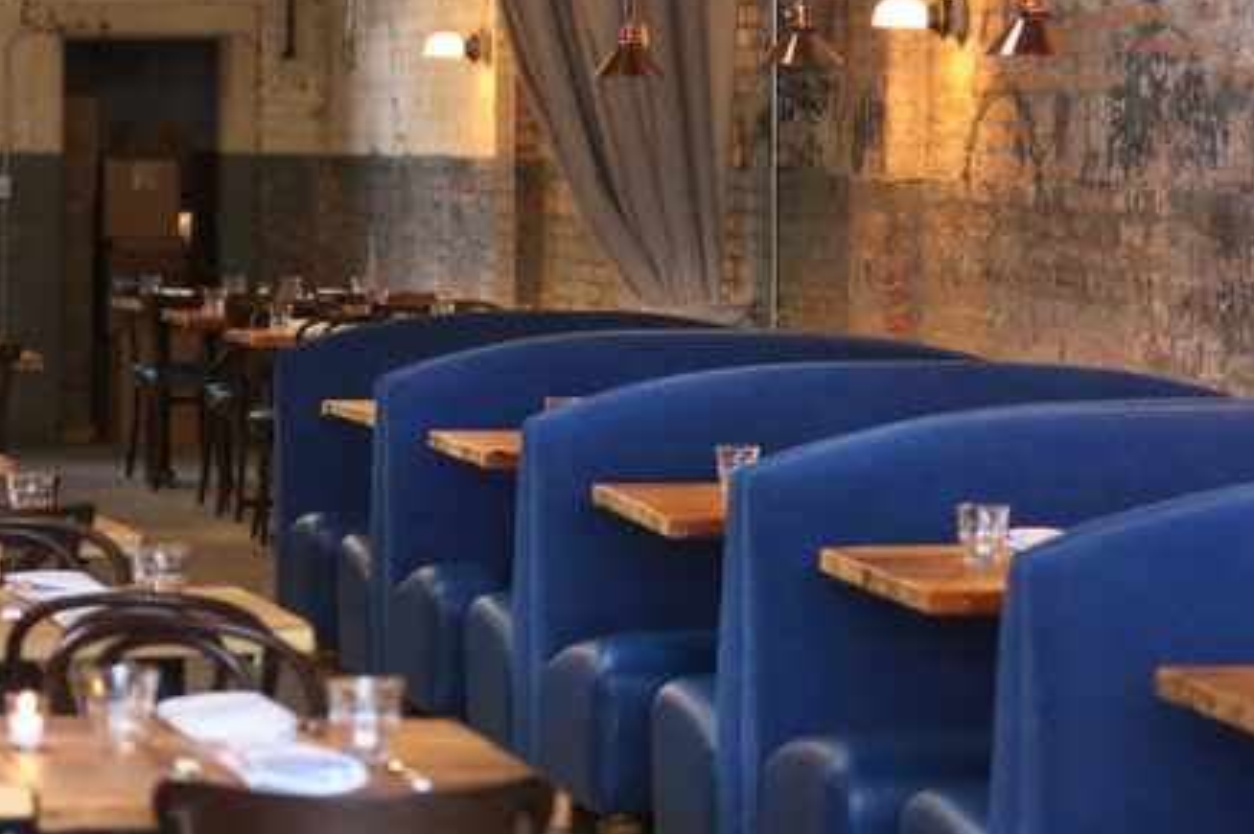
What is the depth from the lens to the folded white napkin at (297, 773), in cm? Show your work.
Opposite edges: (228, 767), (368, 768)
Real size across the line of sight ≈ 17.5 cm
Size in pixels = √((368 - 228)² + (768 - 767)²) = 140 px
Focal length ≈ 3700 px
Distance = focal length · real size / size in pixels = 3700 · 17.5 / 140 = 462.5 cm
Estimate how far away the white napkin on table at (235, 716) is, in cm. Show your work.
Opposite edges: (158, 718), (297, 719)
Real size across the line of sight ≈ 18.8 cm
Size in pixels = √((297 - 158)² + (719 - 718)²) = 139 px
Distance = focal length · real size / size in pixels = 3700 · 18.8 / 139 = 500.4 cm
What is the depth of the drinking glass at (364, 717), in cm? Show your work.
Opposite edges: (369, 674), (369, 759)
Real size across the line of sight ≈ 11.2 cm
Size in pixels = 759 - 674 = 85 px
Distance = focal length · real size / size in pixels = 3700 · 11.2 / 85 = 487.5 cm
